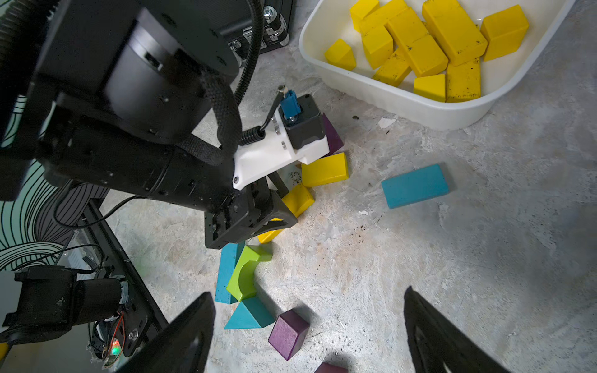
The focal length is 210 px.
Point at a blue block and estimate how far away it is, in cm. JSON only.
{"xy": [421, 184], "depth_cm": 22.2}
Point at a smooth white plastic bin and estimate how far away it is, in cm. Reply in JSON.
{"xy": [328, 25], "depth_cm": 30.4}
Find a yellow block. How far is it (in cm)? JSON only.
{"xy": [504, 26], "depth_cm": 21.2}
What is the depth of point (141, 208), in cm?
44.4
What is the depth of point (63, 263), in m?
0.509
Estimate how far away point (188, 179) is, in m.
0.160
